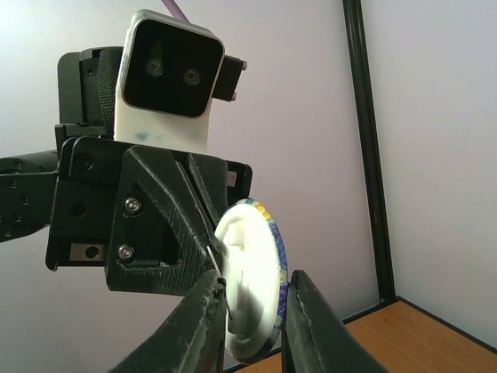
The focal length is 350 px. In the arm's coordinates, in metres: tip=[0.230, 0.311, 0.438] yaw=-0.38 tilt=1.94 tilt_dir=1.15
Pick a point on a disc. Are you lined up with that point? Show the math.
Disc: pixel (253, 269)
Where the gripper would land if it went straight down: (256, 283)
Offset right in the picture ≈ -0.001 m
Offset up in the picture ≈ -0.001 m
Picture right, in the arm's axes = (cos(yaw), sin(yaw)) = (cos(-0.38), sin(-0.38)) = (0.929, -0.371)
Picture up, in the arm's axes = (-sin(yaw), cos(yaw)) = (0.371, 0.929)
Move = offset right × picture right + offset up × picture up = -0.001 × (0.929, -0.371) + (-0.001) × (0.371, 0.929) = (-0.001, -0.001) m
Target = tip + move = (0.230, 0.311) + (-0.001, -0.001) = (0.229, 0.310) m
Distance to move = √((-0.001)² + (-0.001)²) = 0.001 m
Lined up (within 0.02 m)? 0.001 < 0.02, so yes
